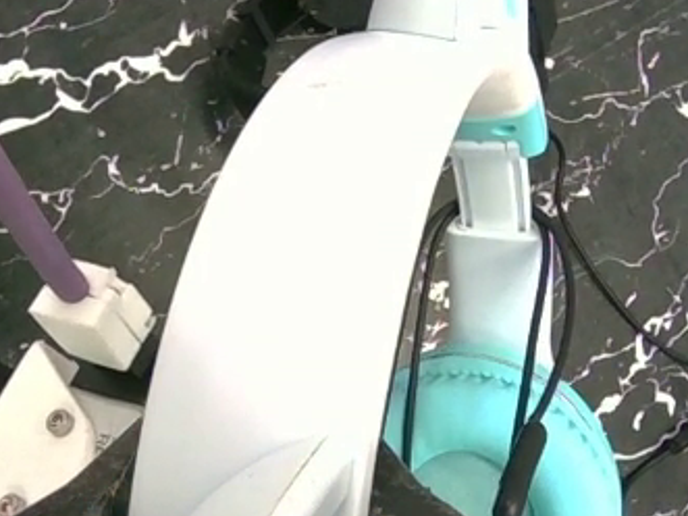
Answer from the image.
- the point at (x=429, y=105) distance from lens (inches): 5
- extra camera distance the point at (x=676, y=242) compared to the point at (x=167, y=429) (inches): 17
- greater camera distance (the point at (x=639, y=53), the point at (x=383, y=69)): point at (x=639, y=53)
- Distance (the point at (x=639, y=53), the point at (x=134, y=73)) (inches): 11
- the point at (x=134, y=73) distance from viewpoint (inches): 19
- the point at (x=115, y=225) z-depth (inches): 19
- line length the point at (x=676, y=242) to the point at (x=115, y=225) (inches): 13
